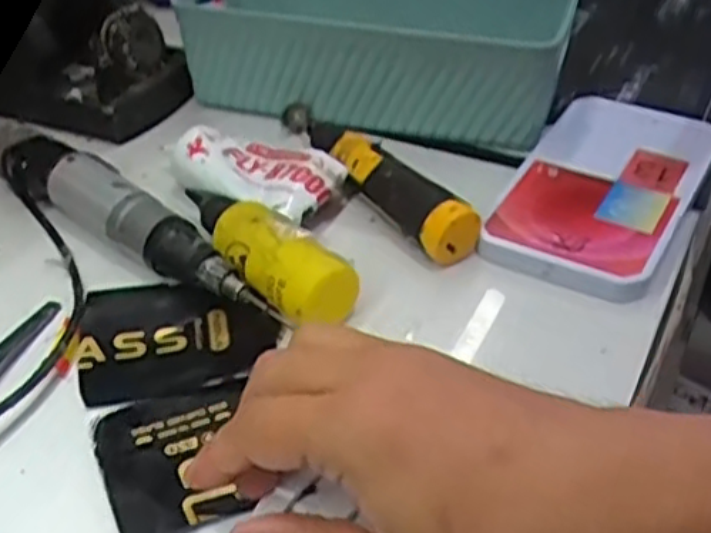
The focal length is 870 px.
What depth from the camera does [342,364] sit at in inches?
11.58

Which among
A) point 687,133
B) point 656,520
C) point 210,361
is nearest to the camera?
point 656,520

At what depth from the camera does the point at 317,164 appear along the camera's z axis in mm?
490

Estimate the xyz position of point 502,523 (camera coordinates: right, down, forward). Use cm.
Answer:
(4.2, 7.4, 25.2)

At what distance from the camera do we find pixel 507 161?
551mm

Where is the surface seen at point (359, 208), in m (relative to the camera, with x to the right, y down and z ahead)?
(0.002, -0.033, 0.496)

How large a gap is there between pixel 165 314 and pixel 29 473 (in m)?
0.107

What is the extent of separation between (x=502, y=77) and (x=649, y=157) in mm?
97

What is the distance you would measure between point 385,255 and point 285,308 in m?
0.081

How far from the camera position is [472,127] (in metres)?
0.546

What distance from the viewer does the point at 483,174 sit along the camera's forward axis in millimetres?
550

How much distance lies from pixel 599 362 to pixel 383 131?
0.234 metres

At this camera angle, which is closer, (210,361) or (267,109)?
(210,361)

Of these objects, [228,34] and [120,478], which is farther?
[228,34]

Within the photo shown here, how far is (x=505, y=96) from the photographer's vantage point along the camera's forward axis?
52.0 cm

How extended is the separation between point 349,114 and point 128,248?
18.1 centimetres

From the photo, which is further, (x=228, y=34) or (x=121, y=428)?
(x=228, y=34)

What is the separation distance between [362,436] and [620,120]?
0.398 meters

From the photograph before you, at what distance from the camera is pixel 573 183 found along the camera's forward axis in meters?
0.500

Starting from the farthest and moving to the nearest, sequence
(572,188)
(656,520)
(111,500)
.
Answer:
(572,188), (111,500), (656,520)

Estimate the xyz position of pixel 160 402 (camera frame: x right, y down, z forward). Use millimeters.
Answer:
(-85, 59, 377)

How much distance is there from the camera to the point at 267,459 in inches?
11.26

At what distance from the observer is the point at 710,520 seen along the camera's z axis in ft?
0.844
